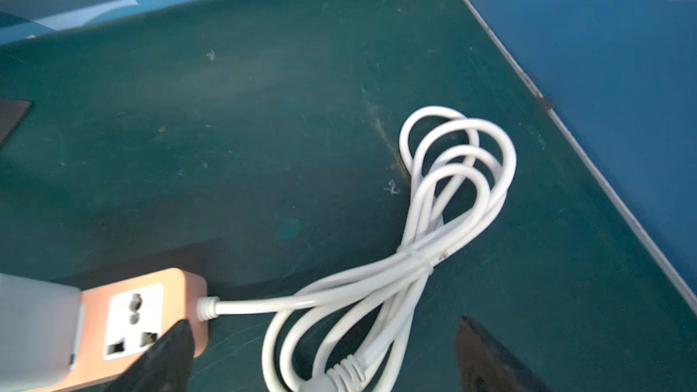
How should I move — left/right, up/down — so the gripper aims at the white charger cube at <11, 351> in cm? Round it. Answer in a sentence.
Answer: The sideways and vertical offset from the gripper's axis to the white charger cube at <11, 351> is 15 cm to the left and 5 cm down.
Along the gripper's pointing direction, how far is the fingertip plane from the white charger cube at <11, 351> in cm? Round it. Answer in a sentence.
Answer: The approach-axis offset between the TCP and the white charger cube at <11, 351> is 3 cm.
